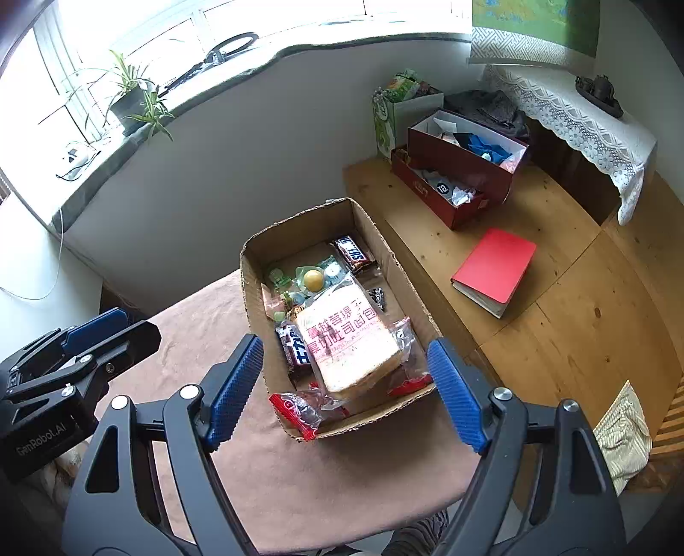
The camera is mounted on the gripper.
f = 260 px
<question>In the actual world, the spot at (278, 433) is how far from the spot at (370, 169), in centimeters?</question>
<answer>80.1 centimeters</answer>
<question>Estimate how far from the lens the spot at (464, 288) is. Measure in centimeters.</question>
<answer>55.6 centimeters</answer>
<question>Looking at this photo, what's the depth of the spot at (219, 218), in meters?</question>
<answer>0.771 meters</answer>
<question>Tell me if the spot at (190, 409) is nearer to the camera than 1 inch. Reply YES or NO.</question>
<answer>NO</answer>
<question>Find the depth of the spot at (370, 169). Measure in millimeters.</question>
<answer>837 millimeters</answer>
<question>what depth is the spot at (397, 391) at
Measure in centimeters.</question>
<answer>25.3 centimeters</answer>
